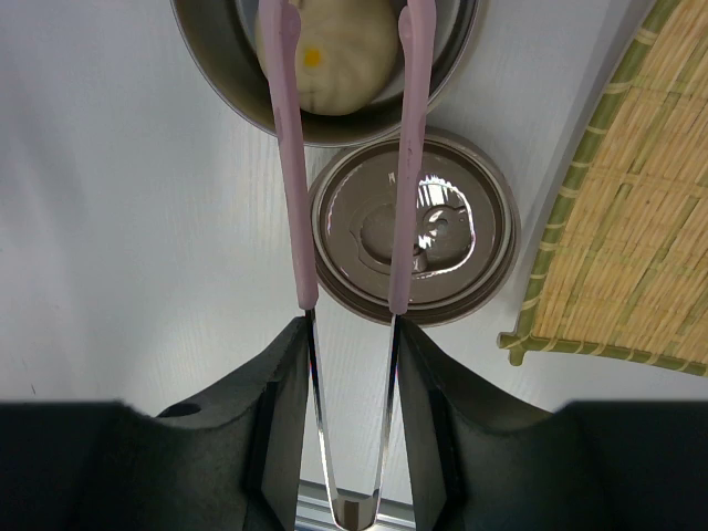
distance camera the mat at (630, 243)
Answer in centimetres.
It's roughly 22.3 cm from the lens.
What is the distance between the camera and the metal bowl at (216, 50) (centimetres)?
It's about 17.8 cm away.
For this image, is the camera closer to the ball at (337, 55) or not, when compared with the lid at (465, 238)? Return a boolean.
true
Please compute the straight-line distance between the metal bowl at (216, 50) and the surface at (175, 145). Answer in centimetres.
Estimated: 8.0 cm.
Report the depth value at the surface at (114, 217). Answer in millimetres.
About 275 mm.
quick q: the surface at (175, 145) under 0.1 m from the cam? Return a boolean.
false
